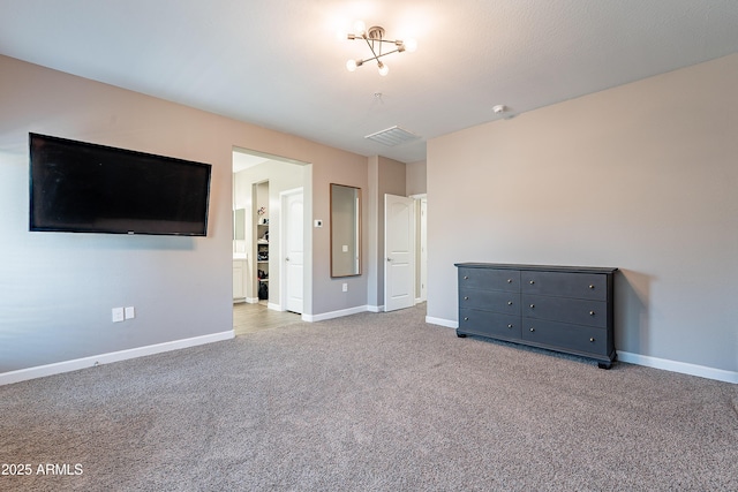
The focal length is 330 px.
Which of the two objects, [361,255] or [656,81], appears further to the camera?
[361,255]

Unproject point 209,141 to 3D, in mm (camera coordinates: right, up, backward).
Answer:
(-1865, 1226, -3855)

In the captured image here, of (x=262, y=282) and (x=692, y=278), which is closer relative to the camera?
(x=692, y=278)

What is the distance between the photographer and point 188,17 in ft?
7.48

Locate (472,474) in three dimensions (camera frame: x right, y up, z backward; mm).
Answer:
(514, -1136, -1643)

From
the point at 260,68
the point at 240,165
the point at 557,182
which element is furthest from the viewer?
the point at 240,165

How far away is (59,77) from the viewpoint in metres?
2.96

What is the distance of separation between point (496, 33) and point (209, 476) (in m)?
3.32

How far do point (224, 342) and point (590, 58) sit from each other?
15.2ft

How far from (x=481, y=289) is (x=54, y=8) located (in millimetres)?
4337

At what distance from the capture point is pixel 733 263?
275 centimetres

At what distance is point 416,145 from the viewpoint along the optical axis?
515cm

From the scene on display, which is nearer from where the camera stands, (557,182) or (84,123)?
(84,123)

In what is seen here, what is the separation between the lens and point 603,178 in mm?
3371

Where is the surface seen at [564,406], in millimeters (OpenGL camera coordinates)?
(1380, -1131, -2330)

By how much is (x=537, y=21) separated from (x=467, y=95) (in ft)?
3.70

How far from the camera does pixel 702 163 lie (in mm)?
2871

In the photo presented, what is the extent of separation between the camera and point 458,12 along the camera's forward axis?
7.36 ft

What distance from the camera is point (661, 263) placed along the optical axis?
3053 mm

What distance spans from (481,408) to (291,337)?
2.57 meters

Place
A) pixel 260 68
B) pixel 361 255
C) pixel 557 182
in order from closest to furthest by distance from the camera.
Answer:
pixel 260 68, pixel 557 182, pixel 361 255

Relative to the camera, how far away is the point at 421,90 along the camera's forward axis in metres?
3.34

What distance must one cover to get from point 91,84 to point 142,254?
1651mm
